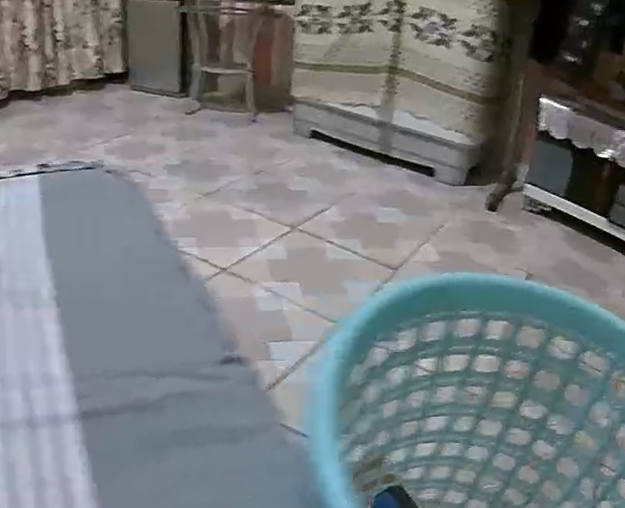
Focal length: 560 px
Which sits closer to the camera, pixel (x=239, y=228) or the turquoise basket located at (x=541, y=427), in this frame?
The turquoise basket located at (x=541, y=427), by the look of it.

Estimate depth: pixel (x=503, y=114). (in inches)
It's roughly 79.3 inches from the lens.

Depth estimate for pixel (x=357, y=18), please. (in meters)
I'd say 1.925 meters.

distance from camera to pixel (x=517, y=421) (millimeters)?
Around 344 millimeters.

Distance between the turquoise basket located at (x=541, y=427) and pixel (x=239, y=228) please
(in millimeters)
Looks like 1180 millimeters.

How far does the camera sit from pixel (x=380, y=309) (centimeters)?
About 27.3 centimeters.

